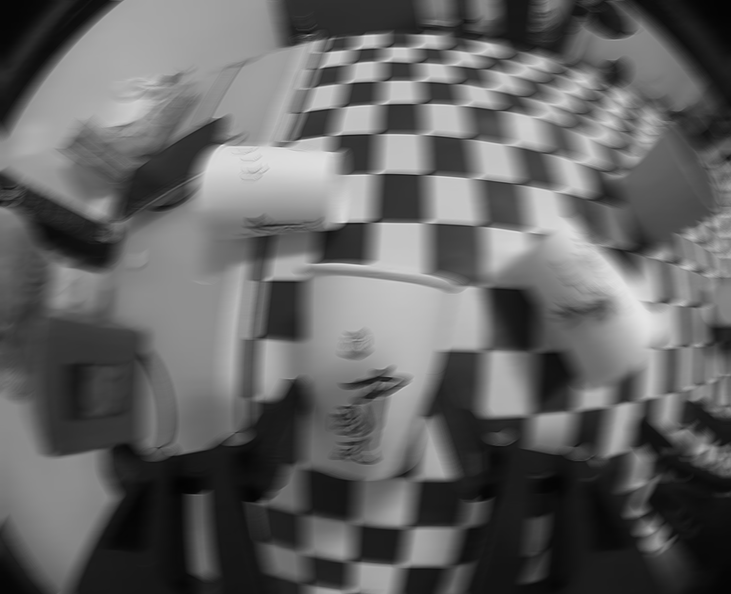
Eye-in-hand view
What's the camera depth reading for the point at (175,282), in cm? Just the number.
20.2

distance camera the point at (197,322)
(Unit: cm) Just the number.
18.9

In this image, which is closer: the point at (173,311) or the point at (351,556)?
point at (351,556)

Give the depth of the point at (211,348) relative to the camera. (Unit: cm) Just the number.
18.1

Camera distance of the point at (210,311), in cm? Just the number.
18.8

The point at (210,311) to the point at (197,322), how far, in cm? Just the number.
1.5

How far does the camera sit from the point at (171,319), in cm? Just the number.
19.6

